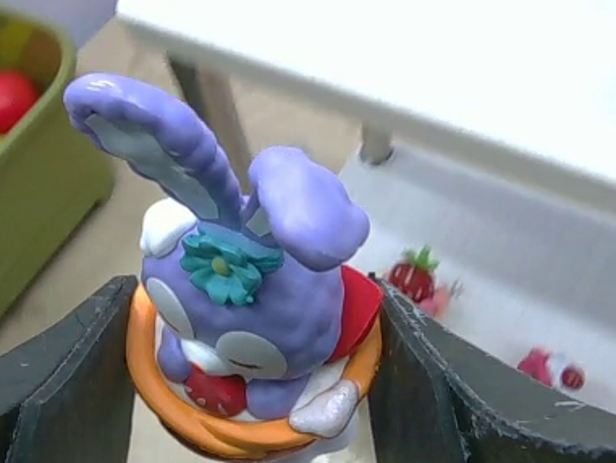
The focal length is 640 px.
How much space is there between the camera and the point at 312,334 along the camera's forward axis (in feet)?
0.342

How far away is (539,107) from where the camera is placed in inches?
7.78

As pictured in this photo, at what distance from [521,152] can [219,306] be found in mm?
125

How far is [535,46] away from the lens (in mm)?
212

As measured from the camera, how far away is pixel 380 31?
0.225 meters

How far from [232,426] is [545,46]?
16.3cm

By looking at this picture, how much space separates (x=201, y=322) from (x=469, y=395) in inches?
1.69

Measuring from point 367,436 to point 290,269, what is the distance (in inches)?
16.71

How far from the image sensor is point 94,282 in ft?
1.955

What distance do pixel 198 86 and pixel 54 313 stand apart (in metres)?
0.377

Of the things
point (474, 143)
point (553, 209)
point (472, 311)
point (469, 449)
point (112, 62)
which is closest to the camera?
point (469, 449)

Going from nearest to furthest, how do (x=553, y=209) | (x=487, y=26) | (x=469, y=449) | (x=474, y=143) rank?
(x=469, y=449) < (x=474, y=143) < (x=487, y=26) < (x=553, y=209)

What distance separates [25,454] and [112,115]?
4.0cm

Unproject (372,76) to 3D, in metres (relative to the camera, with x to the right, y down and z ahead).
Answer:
(0.021, -0.052, 0.214)

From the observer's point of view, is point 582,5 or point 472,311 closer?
point 582,5

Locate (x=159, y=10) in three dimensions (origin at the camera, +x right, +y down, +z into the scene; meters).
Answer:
(-0.060, -0.089, 0.249)

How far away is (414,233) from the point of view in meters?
0.509

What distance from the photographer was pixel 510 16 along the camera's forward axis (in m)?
0.221

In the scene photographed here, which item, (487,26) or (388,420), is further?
(487,26)

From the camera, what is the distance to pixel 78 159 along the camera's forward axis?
1.856 feet

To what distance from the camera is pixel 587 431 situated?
0.065 m

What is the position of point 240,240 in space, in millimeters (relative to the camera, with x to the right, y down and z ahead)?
(-10, 1, 94)

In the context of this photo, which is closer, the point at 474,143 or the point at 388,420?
the point at 388,420
